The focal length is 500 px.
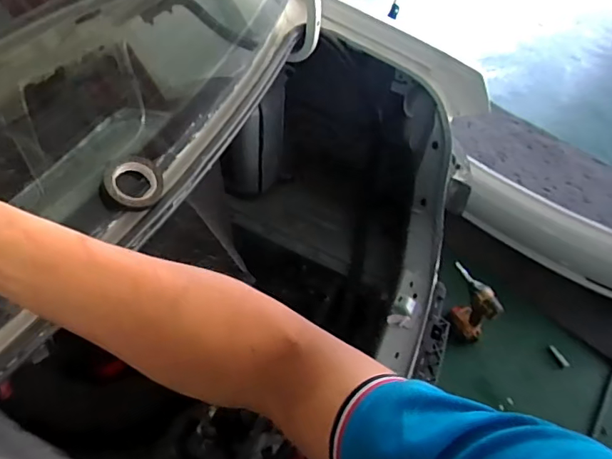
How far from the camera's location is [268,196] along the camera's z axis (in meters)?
1.41

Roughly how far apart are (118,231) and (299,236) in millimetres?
819

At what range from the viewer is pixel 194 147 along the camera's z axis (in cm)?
67.8

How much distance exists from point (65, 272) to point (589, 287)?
5.744ft

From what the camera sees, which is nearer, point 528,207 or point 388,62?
point 388,62

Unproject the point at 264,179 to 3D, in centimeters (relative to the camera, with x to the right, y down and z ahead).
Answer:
(-11.4, -13.8, 137.7)

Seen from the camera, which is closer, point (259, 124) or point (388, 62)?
point (388, 62)

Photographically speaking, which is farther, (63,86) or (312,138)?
(312,138)

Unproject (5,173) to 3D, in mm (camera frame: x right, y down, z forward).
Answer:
(-330, -61, 544)

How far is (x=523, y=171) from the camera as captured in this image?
93.73 inches

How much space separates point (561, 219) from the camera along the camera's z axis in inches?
57.00

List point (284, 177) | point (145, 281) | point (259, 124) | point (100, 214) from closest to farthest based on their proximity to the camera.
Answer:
1. point (145, 281)
2. point (100, 214)
3. point (259, 124)
4. point (284, 177)

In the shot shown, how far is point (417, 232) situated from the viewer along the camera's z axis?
1.14m

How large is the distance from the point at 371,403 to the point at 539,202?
4.321ft

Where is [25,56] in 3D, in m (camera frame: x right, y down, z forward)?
(-0.499, -0.308, 0.881)

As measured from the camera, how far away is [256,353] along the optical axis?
0.34 meters

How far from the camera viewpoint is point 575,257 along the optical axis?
1.57m

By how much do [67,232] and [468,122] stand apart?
8.889 feet

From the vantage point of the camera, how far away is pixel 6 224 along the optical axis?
28.3 cm

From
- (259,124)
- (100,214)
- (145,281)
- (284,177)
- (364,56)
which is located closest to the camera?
(145,281)

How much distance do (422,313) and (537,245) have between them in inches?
32.33

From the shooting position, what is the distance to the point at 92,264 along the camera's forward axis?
30.8cm

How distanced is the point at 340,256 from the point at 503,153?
5.025 feet
